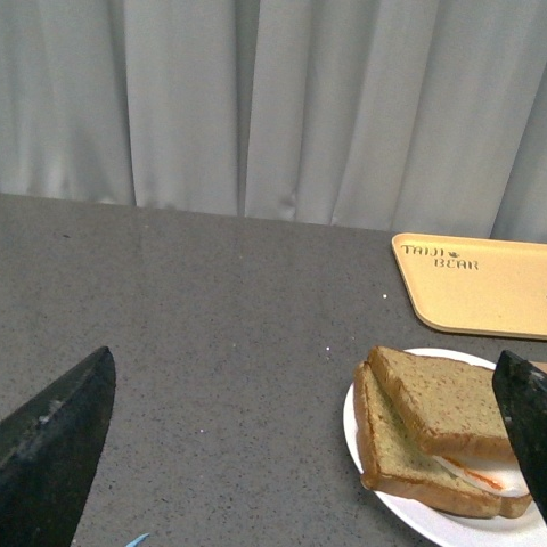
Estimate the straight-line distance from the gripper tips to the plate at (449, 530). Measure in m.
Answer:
~0.289 m
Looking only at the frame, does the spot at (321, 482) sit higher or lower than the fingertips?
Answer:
lower
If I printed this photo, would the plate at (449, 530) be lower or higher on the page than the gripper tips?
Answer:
lower
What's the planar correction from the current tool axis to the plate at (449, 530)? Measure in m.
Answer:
0.123 m right, 0.240 m down
